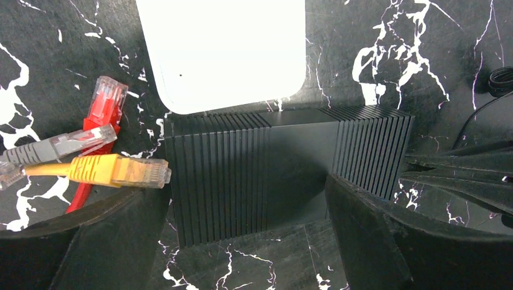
Compared to 100 mm, is the black ribbed box near (253, 160) wider? -> no
What's the depth to the red connector? -> 115 mm
